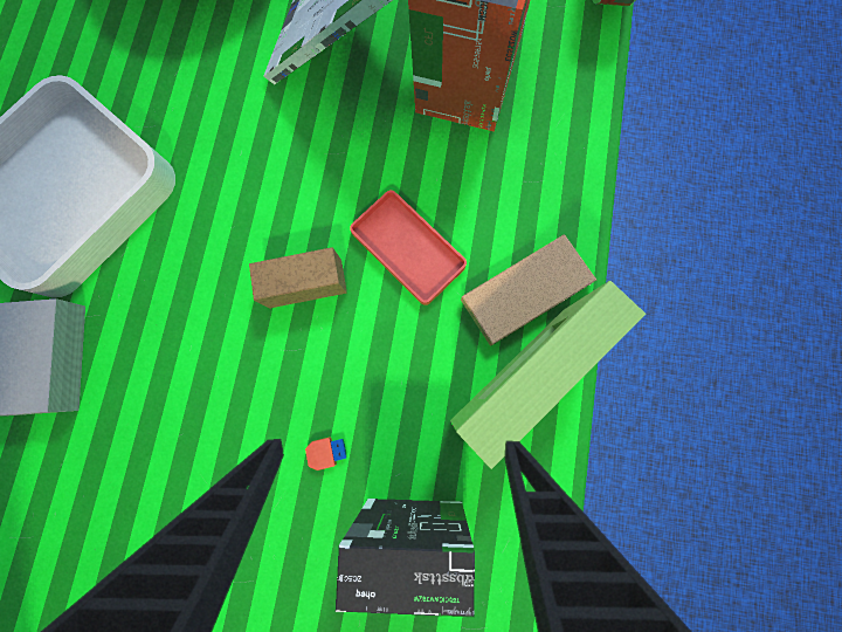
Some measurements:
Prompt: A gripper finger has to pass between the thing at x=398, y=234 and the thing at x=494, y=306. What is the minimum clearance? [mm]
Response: 15 millimeters

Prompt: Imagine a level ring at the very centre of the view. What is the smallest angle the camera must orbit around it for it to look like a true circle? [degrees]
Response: 10°

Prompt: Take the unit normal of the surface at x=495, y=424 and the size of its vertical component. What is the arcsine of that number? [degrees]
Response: 90°

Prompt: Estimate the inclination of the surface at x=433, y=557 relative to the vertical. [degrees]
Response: 89°

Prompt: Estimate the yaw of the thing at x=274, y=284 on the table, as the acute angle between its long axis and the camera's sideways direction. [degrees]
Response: 11°

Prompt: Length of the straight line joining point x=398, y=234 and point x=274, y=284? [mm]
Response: 103 millimeters

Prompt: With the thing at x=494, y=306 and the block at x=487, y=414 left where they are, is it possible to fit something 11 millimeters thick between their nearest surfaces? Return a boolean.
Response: false

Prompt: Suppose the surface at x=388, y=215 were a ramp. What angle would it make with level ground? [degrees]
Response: 0°

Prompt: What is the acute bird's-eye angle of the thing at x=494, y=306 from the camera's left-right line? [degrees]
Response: 31°

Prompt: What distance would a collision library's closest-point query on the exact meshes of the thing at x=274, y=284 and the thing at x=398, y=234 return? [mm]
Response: 20 millimeters

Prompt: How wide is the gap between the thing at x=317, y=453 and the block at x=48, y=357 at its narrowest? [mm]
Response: 179 millimeters

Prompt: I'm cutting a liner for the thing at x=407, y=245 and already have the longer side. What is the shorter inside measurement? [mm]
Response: 44 millimeters

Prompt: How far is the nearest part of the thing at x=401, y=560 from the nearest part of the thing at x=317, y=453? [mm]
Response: 33 millimeters

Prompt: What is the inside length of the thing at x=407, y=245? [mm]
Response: 83 millimeters

